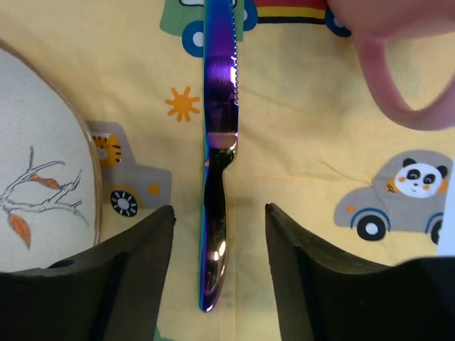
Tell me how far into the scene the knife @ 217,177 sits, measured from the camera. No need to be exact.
About 16 cm
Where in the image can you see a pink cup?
387,14
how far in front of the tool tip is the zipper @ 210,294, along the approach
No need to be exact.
Zipper not visible
